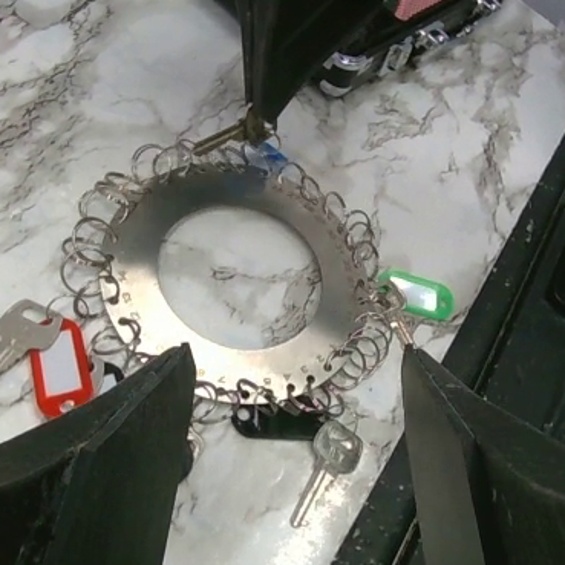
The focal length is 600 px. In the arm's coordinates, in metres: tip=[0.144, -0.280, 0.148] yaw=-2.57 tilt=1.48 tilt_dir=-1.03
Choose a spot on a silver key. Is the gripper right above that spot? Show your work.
Silver key: at (20, 334)
Where the gripper would land: (198, 501)
Offset right in the picture ≈ -0.085 m
Offset up in the picture ≈ 0.062 m
Picture right, in the arm's axes = (cos(yaw), sin(yaw)) = (cos(-2.57), sin(-2.57)) = (-0.841, -0.541)
Picture up, in the arm's axes = (-sin(yaw), cos(yaw)) = (0.541, -0.841)
Move = offset right × picture right + offset up × picture up = -0.085 × (-0.841, -0.541) + 0.062 × (0.541, -0.841) = (0.105, -0.006) m
New position = tip + move = (0.144, -0.280) + (0.105, -0.006) = (0.249, -0.286) m
Length of the move = √(0.105² + (-0.006)²) = 0.105 m
Lined up (within 0.02 m)? 0.105 ≥ 0.02, so no
